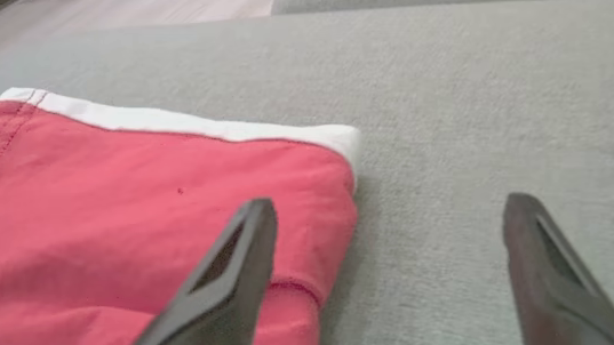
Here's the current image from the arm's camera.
I'm trying to figure out if pixel (515, 24) or pixel (53, 6) is closer to the camera. Which?
Pixel (515, 24)

Which is the far one, pixel (164, 6) or pixel (111, 289)?
Pixel (164, 6)

How far from the camera would you say pixel (38, 131) is?
About 23.6cm

I need to know if pixel (89, 342) is closer than 10cm to the camera.
No

How far into the scene is pixel (229, 149), counting from the camera?
About 21.6cm

Pixel (89, 342) and pixel (164, 6): distance?
About 175.3cm

